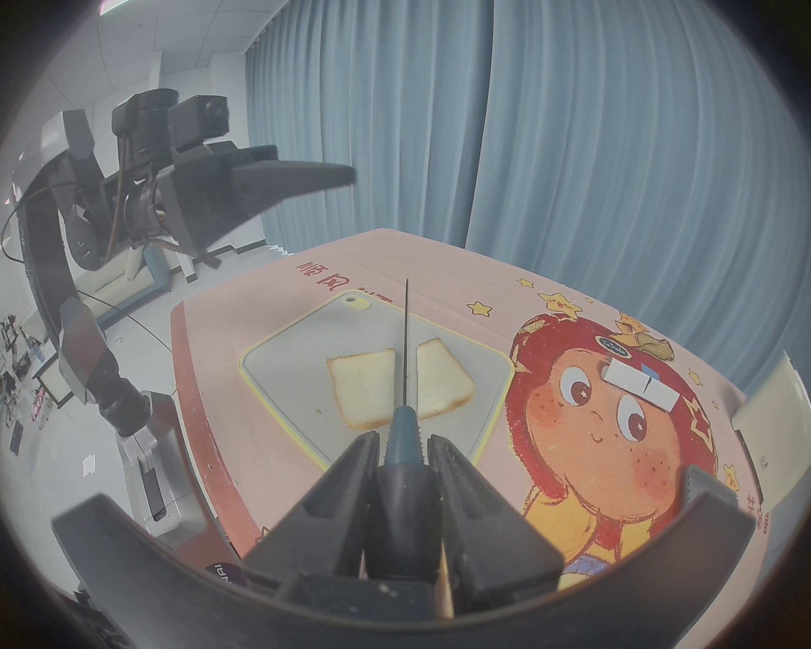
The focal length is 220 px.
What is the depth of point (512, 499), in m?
0.124
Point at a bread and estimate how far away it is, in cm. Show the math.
Location: (446, 386)
Opposite edges: (417, 378), (470, 377)
Size in the image = √((470 - 417)² + (378 - 377)²) = 53 px
Real size ≈ 5.2 cm
Distance = focal length × real size / size in the image = 220 × 5.2 / 53 = 21.6 cm
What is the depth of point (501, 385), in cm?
20.3
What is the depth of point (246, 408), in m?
0.170
